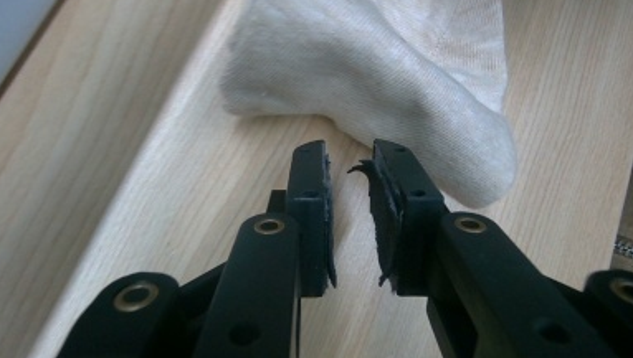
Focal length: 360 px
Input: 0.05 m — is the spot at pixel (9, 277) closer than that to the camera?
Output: no
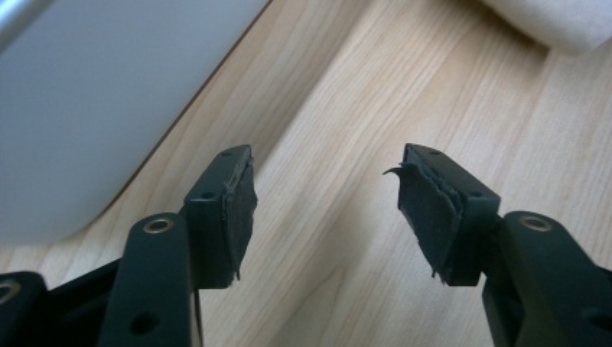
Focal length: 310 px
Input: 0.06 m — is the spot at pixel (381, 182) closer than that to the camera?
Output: no
